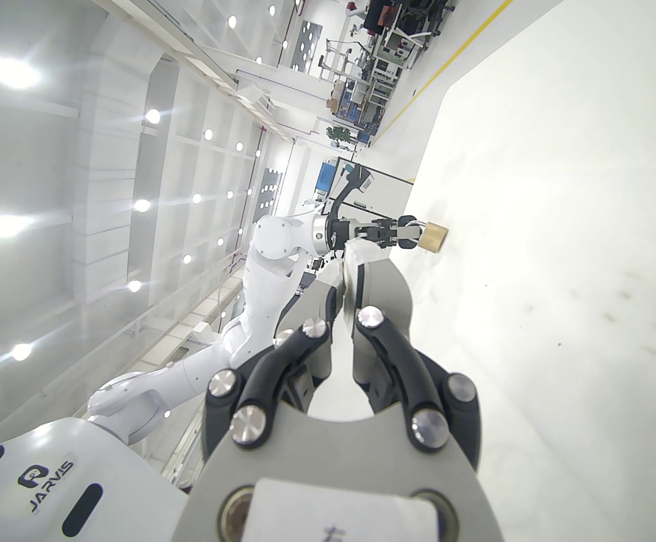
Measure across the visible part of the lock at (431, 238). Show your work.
Actual span ≈ 4.4 cm
Opposite edges: (427, 250), (438, 225)
Apparent span = sqrt((438 - 427)^2 + (250 - 225)^2) = 27 px
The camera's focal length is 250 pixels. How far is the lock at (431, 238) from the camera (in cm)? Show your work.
Distance from the camera = focal length * actual span / apparent span = 250 * 4.4 / 27 = 40.7 cm
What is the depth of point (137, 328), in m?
4.296
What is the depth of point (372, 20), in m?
4.583
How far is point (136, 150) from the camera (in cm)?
334.7
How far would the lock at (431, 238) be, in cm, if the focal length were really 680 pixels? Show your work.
Distance from the camera = focal length * actual span / apparent span = 680 * 4.4 / 27 = 110.8 cm
